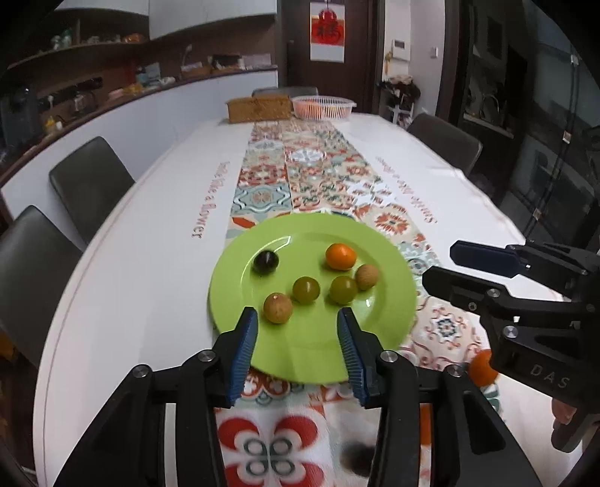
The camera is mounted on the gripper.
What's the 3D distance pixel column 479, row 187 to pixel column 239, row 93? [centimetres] Approx. 219 cm
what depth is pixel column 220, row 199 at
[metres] Approx. 0.38 m
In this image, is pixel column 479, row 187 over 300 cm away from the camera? No
